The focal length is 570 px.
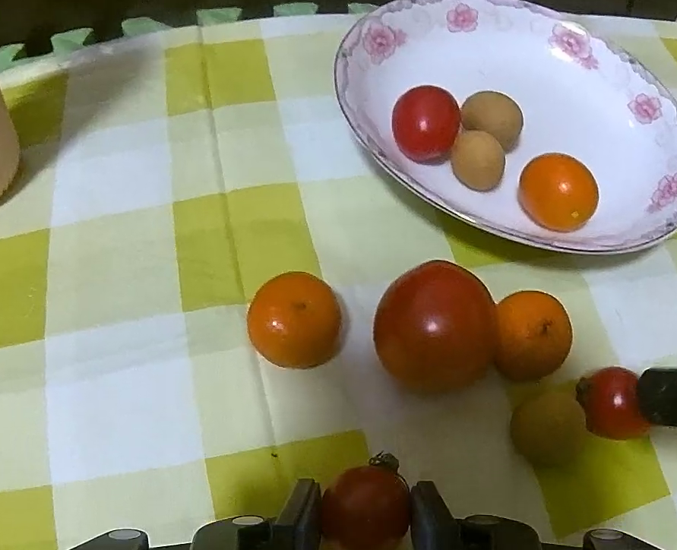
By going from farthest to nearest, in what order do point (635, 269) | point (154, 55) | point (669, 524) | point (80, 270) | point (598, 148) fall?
point (154, 55) → point (598, 148) → point (635, 269) → point (80, 270) → point (669, 524)

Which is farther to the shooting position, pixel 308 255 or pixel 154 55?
pixel 154 55

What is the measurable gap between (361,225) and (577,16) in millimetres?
250

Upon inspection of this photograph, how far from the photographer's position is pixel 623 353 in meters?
0.214

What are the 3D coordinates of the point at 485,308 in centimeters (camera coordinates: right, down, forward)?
(4.8, 1.0, 18.4)

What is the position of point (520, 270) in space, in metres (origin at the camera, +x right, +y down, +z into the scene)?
(0.077, -0.003, 0.232)

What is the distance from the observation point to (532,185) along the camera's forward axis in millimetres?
222

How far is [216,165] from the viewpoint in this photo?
250 mm

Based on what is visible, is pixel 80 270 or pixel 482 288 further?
pixel 80 270

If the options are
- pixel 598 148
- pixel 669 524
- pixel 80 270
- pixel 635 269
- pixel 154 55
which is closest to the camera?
pixel 669 524

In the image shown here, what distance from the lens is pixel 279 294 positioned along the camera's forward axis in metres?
0.189

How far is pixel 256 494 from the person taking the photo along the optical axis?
174mm

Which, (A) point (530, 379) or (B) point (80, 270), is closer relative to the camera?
(A) point (530, 379)

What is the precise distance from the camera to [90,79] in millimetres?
280

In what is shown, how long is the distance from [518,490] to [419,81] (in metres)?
0.202

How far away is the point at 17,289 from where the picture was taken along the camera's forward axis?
208 millimetres

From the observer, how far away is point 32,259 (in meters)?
0.216

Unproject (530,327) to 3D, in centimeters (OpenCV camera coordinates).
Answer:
(6.7, 1.7, 18.9)

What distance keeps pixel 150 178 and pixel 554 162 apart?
17.2cm

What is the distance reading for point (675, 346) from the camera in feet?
0.714

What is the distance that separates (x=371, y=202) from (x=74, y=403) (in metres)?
0.145

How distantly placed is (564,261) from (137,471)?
7.55 inches

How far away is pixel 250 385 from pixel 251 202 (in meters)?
0.083
